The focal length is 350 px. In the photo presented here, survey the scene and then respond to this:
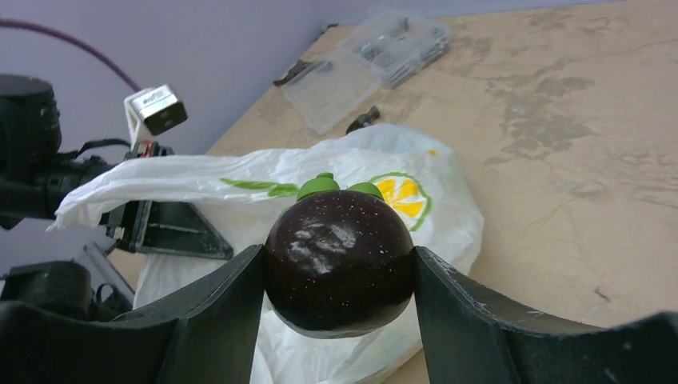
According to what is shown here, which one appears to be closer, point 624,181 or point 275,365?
point 275,365

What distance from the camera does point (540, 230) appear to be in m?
0.328

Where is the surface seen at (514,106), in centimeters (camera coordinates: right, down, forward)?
(21.6, -11.6, 44.2)

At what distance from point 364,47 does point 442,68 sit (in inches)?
7.74

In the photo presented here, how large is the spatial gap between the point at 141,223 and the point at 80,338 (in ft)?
0.979

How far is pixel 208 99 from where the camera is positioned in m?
0.751

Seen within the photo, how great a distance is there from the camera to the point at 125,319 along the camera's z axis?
72 mm

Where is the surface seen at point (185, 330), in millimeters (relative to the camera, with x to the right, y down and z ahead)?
(-32, 27, 70)

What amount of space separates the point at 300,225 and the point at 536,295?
257mm

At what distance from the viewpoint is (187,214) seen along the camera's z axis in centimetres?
32.8

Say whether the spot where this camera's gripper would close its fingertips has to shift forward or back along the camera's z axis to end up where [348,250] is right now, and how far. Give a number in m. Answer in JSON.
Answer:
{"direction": "back", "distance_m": 0.027}

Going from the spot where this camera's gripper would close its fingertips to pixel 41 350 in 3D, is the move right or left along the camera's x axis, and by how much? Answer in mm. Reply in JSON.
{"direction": "left", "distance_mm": 35}

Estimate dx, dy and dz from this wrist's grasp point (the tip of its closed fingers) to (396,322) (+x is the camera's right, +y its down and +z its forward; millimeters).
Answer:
(34, 53, 71)

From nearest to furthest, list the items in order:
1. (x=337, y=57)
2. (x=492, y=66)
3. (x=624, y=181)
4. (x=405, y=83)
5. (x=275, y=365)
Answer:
(x=275, y=365), (x=624, y=181), (x=492, y=66), (x=405, y=83), (x=337, y=57)

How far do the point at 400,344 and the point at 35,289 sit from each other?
382 mm

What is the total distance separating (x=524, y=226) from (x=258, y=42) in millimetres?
714

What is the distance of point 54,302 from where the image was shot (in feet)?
1.150

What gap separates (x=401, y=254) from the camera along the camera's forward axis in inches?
5.04

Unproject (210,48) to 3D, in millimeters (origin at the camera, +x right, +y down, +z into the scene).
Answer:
(-285, -314, 729)

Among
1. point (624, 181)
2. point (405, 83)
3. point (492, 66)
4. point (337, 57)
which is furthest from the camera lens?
point (337, 57)

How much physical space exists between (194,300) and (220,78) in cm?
77.0

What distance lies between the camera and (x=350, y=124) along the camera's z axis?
542 mm

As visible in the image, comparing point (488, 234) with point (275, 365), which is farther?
point (488, 234)

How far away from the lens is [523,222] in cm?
34.0

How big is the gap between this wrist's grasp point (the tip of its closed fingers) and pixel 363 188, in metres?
0.038

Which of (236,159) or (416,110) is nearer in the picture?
(236,159)

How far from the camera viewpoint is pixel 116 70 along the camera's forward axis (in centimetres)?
61.6
